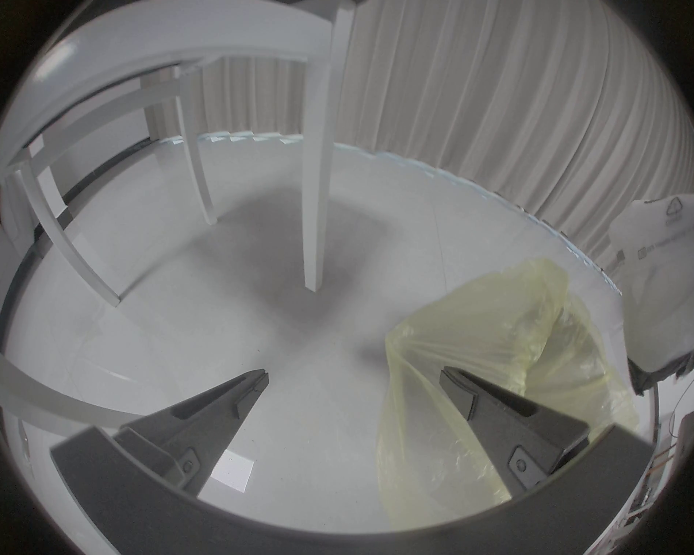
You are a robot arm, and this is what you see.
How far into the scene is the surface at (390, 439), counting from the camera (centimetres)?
about 23.2 centimetres
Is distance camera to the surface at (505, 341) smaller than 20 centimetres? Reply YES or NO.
NO
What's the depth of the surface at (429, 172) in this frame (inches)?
about 39.7 inches
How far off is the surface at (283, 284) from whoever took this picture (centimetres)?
about 37.7 centimetres
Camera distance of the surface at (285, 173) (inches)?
about 27.7 inches
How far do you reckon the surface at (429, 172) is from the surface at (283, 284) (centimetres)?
about 111.2 centimetres
